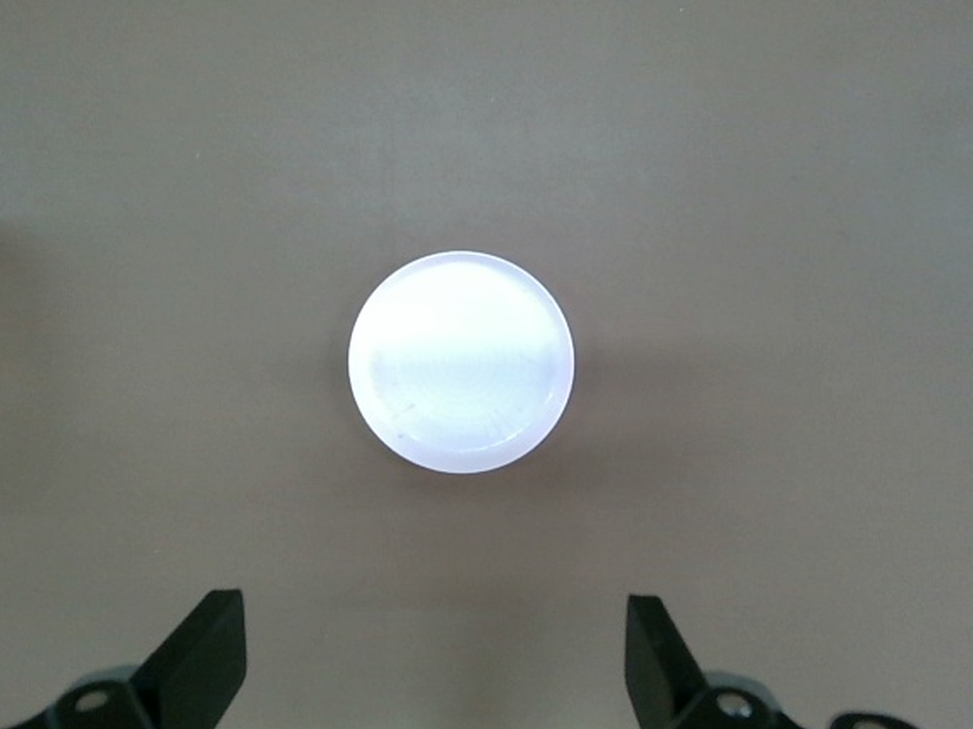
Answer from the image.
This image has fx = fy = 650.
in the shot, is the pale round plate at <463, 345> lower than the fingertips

No.

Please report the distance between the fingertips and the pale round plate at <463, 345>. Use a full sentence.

Right now, the pale round plate at <463, 345> is 39.5 centimetres from the gripper tips.

